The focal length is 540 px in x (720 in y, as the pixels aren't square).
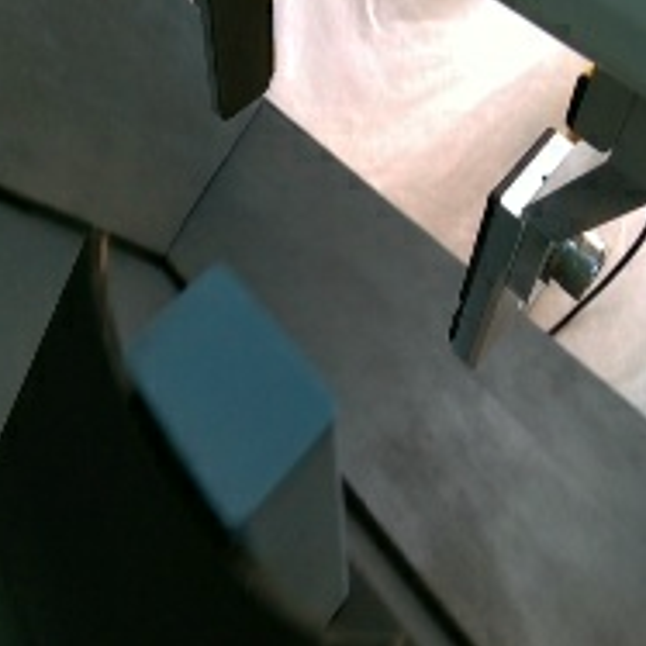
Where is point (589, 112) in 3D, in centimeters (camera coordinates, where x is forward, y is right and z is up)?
(9.5, 4.7, 2.8)

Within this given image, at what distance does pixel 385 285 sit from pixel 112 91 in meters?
0.25

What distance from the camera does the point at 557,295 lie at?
1.752ft

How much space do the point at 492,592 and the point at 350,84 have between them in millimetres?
520

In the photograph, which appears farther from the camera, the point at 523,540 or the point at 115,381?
the point at 523,540

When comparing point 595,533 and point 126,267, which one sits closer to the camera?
point 595,533

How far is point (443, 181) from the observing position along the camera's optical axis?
0.59 meters

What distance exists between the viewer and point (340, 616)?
202 millimetres

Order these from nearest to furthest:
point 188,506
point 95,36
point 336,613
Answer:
point 188,506, point 336,613, point 95,36

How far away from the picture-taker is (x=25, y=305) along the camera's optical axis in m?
0.27

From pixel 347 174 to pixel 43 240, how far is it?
11.25 inches

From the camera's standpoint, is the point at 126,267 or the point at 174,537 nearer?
the point at 174,537

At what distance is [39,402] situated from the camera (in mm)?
158

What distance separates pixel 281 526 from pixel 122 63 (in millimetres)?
387

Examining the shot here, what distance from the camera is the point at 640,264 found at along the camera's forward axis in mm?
499

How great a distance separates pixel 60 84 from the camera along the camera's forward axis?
0.38 meters

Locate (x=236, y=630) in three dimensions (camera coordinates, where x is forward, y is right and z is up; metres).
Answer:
(0.116, -0.018, -0.049)

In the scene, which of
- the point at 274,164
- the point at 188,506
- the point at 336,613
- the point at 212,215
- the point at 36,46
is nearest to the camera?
the point at 188,506

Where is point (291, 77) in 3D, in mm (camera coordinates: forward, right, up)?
(740, -43, 254)

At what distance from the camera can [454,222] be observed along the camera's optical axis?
1.910 ft

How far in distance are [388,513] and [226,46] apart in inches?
10.17

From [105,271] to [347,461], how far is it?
0.23 m

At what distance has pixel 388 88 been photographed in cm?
66.8
